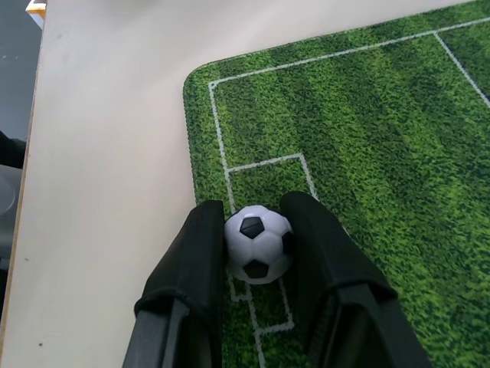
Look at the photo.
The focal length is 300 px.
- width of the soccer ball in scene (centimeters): 1.7
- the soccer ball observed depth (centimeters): 7.8
